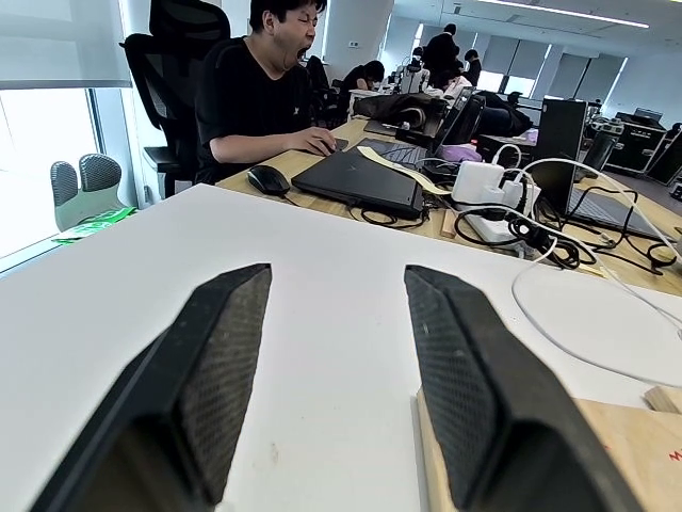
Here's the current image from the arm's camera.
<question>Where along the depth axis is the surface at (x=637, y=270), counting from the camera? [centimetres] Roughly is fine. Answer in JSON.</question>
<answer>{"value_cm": 57}</answer>
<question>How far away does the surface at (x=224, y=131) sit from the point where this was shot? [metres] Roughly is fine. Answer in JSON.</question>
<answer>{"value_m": 1.00}</answer>
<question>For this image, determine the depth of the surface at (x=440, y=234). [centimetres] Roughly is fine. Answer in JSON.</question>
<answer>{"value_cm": 58}</answer>
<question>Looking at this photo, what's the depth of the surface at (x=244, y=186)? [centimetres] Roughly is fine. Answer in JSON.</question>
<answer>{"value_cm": 64}</answer>
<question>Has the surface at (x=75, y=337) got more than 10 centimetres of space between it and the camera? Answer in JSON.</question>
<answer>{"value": true}</answer>
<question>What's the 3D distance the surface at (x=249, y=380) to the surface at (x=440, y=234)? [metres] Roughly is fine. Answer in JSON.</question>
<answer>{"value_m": 0.55}</answer>
